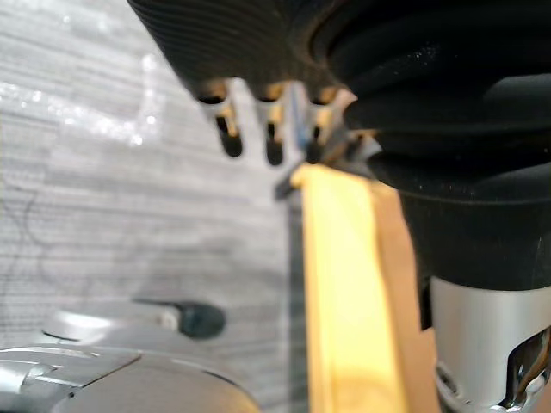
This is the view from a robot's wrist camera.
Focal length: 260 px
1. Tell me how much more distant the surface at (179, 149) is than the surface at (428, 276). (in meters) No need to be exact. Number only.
0.55
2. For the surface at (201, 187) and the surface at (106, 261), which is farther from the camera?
surface at (201, 187)
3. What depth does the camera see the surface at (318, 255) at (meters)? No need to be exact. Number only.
0.47
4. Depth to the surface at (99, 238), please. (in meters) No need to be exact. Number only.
0.49
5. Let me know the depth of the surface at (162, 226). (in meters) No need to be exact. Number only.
0.55
